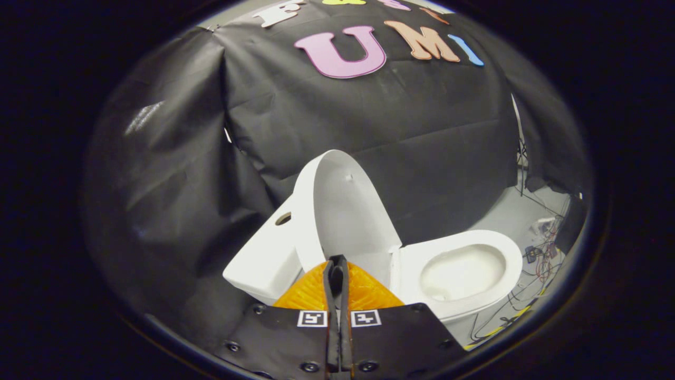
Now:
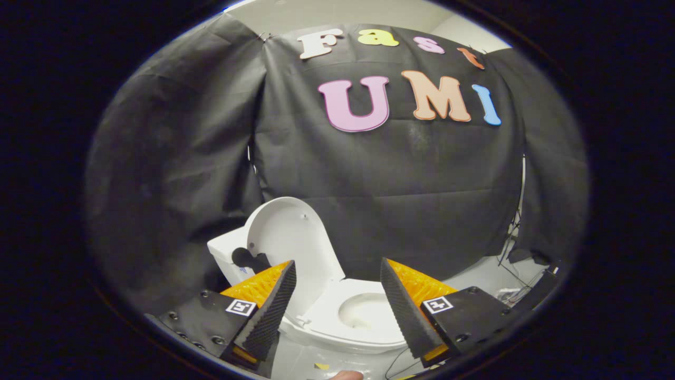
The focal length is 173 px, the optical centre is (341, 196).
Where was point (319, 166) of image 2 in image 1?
[323, 123]
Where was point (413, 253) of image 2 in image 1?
[448, 198]
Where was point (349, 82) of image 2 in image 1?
[330, 33]
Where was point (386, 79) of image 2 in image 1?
[370, 27]
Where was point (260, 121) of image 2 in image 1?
[231, 94]
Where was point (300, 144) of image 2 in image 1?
[290, 105]
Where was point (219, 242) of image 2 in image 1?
[251, 266]
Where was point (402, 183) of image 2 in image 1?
[422, 125]
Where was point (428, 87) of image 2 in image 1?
[414, 33]
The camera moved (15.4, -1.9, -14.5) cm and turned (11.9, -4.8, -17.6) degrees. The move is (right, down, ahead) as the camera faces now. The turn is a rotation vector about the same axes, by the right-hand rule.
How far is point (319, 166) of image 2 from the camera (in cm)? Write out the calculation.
Match in image 1: (323, 123)
Lens distortion: too large to triangulate
Depth by eye: about 73.9 cm
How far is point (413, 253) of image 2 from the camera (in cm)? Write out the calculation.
Match in image 1: (448, 198)
Lens distortion: too large to triangulate
Depth by eye: about 77.7 cm
